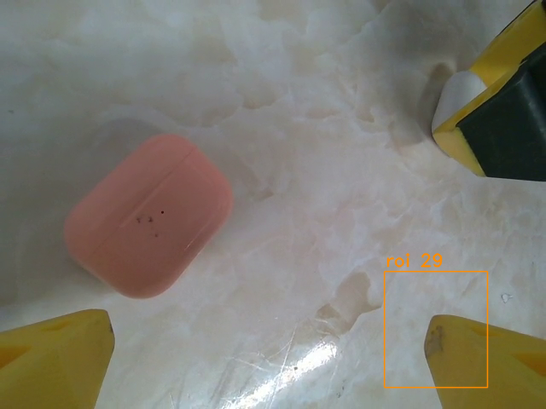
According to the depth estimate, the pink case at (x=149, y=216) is 118 mm from the camera.
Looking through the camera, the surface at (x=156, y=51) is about 144 mm away.
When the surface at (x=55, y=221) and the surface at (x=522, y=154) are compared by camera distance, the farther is the surface at (x=522, y=154).
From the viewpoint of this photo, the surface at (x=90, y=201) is 113 mm away.
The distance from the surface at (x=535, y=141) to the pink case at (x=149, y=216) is 179 mm.
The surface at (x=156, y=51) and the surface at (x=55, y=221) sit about 82 mm from each other.
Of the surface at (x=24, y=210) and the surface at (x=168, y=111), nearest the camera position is the surface at (x=24, y=210).
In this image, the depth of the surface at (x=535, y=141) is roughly 160 mm.
